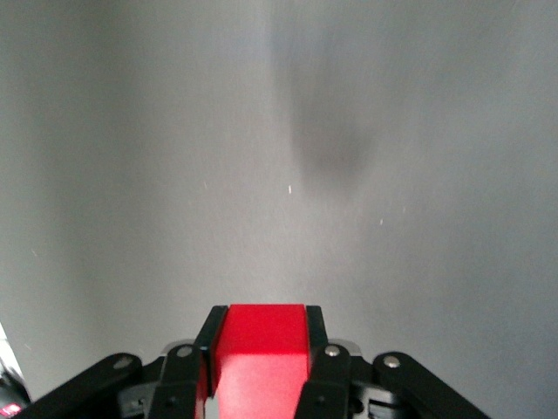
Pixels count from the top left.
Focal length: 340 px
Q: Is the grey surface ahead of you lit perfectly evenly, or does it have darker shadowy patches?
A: It has darker shadowy patches
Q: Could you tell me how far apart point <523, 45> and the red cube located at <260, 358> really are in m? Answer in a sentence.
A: The distance is about 0.220 meters.
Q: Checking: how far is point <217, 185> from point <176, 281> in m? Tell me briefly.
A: 0.098 meters or so.
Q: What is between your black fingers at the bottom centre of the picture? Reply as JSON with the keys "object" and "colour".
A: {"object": "block", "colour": "red"}
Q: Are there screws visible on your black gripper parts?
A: Yes, several round screw heads are visible on the black parts.
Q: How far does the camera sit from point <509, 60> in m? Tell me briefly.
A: 0.196 meters.
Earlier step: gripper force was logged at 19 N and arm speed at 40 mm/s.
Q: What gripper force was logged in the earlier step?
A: 19 N
